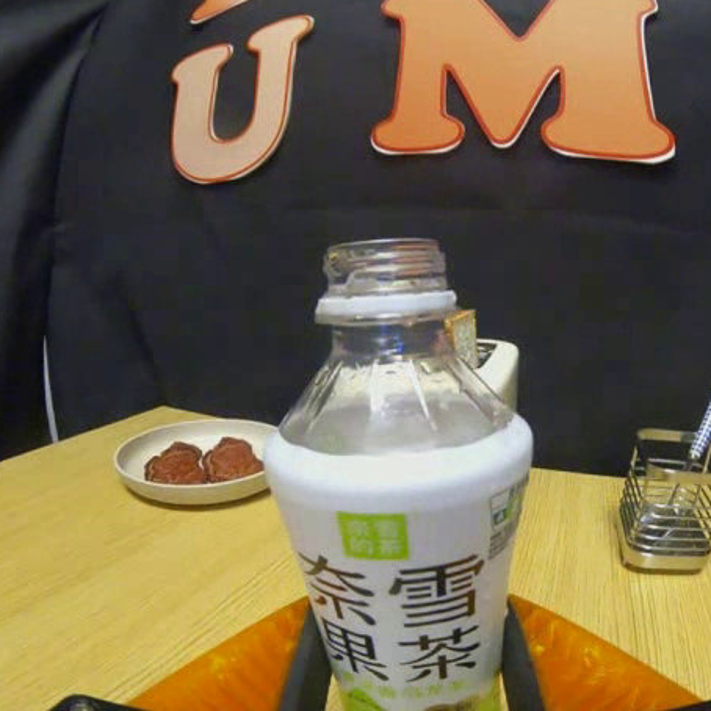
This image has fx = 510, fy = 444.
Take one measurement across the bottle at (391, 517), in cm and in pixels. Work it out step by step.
Real size ≈ 4.5 cm
Opposite edges: (279, 507), (514, 529)
Apparent size = √((514 - 279)² + (529 - 507)²) = 236 px
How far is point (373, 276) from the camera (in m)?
0.093
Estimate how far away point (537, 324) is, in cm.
51.8
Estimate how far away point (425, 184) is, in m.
0.520
